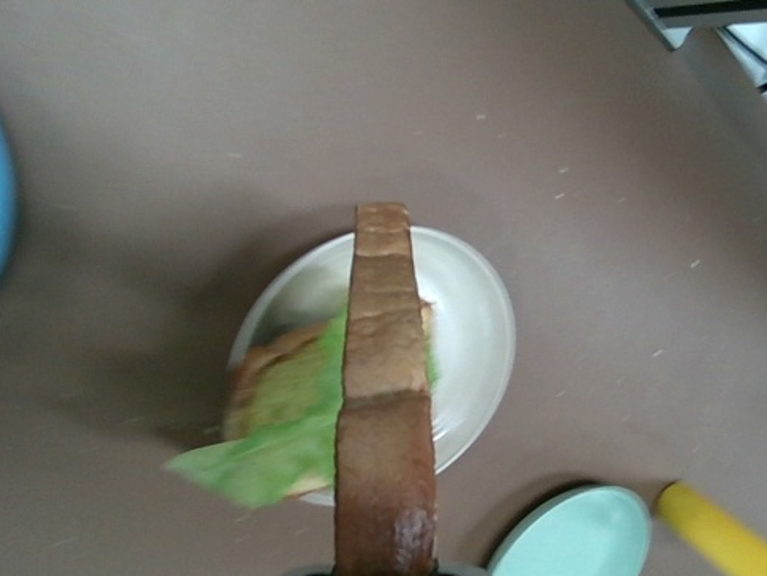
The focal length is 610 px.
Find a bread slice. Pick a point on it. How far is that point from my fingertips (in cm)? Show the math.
Where the fingertips would meet: pixel (392, 540), depth ≈ 16.4 cm
Bread slice: pixel (385, 483), depth ≈ 11.8 cm
Forward = object depth - fingertip depth = 11.8 - 16.4 = -4.6 cm
Right of the fingertips ≈ 0.2 cm
Down from the fingertips ≈ -2.9 cm
Straight-line distance = sqrt(forward^2 + right^2 + down^2) = sqrt((-4.6)^2 + 0.2^2 + (-2.9)^2) = 5.4 cm
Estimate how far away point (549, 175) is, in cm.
44.8
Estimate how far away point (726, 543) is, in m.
0.595
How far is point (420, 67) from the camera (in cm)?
37.4
